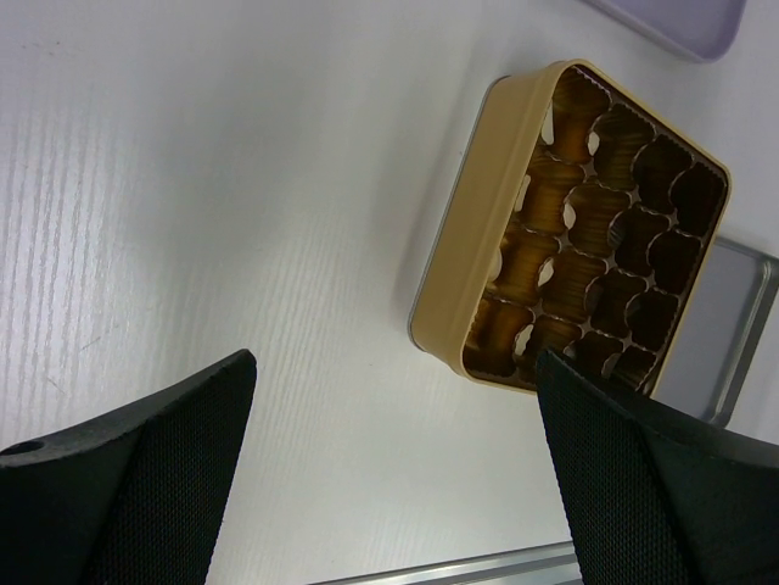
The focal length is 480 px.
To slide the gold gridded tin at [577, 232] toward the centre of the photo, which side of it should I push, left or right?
right
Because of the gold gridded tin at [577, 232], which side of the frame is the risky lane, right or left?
right
